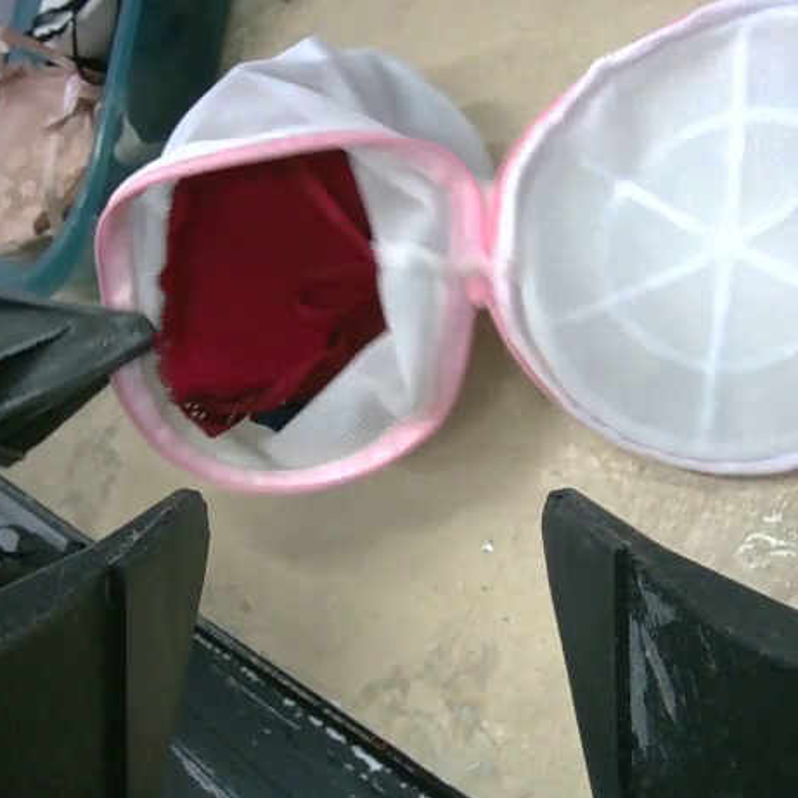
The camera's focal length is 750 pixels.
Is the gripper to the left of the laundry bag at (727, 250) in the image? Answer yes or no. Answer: Yes
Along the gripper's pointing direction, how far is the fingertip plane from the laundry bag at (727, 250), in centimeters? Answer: 13.3 cm or so.
